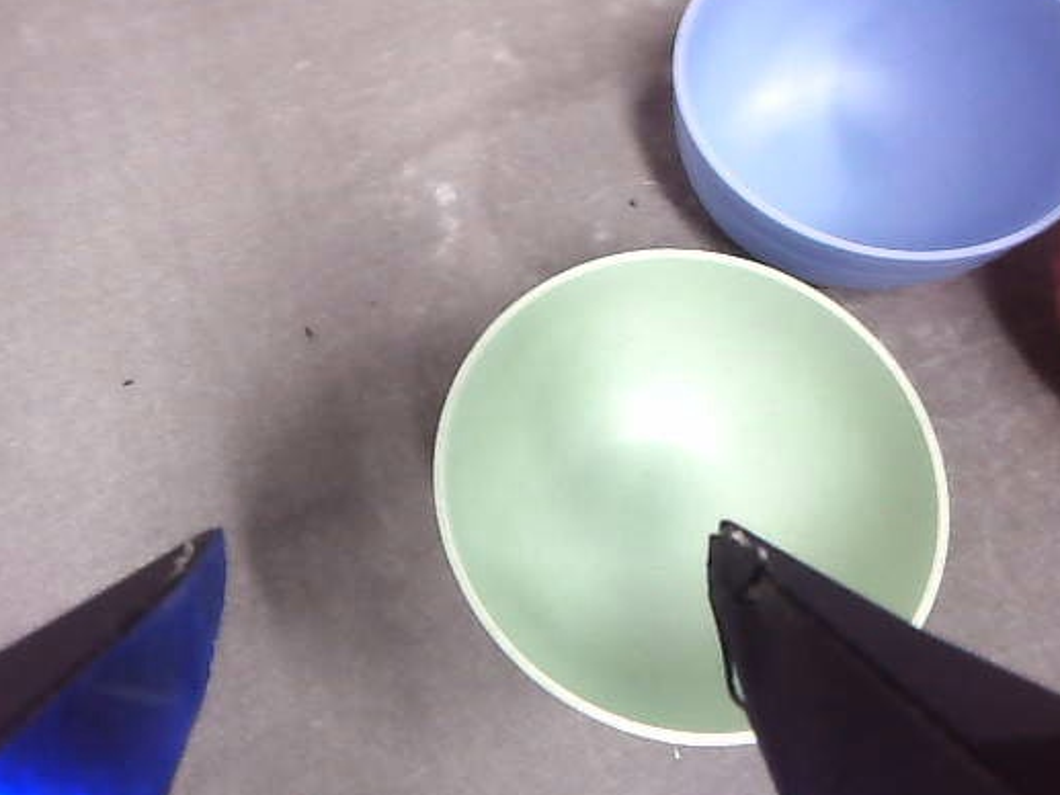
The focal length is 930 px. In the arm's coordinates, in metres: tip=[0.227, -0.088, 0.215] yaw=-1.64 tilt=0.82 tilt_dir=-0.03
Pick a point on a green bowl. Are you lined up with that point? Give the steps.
Green bowl: pixel (655, 396)
Where the gripper would land if it went straight down: (495, 715)
Error right in the picture ≈ 0.061 m
Error up in the picture ≈ 0.107 m
Picture right, in the arm's axes = (cos(yaw), sin(yaw)) = (cos(-1.64), sin(-1.64)) = (-0.069, -0.998)
Picture up, in the arm's axes = (-sin(yaw), cos(yaw)) = (0.998, -0.069)
Move = error right × picture right + error up × picture up = 0.061 × (-0.069, -0.998) + 0.107 × (0.998, -0.069) = (0.103, -0.068) m
New position = tip + move = (0.227, -0.088) + (0.103, -0.068) = (0.330, -0.156) m
Length of the move = √(0.103² + (-0.068)²) = 0.123 m
Lined up (within 0.02 m)? 0.123 ≥ 0.02, so no
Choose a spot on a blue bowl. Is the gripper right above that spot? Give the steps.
Blue bowl: pixel (888, 85)
Where the gripper would land if it went straight down: (495, 715)
Error right in the picture ≈ 0.170 m
Error up in the picture ≈ 0.244 m
Picture right, in the arm's axes = (cos(yaw), sin(yaw)) = (cos(-1.64), sin(-1.64)) = (-0.069, -0.998)
Picture up, in the arm's axes = (-sin(yaw), cos(yaw)) = (0.998, -0.069)
Move = error right × picture right + error up × picture up = 0.170 × (-0.069, -0.998) + 0.244 × (0.998, -0.069) = (0.232, -0.186) m
New position = tip + move = (0.227, -0.088) + (0.232, -0.186) = (0.459, -0.274) m
Length of the move = √(0.232² + (-0.186)²) = 0.297 m
Lined up (within 0.02 m)? 0.297 ≥ 0.02, so no
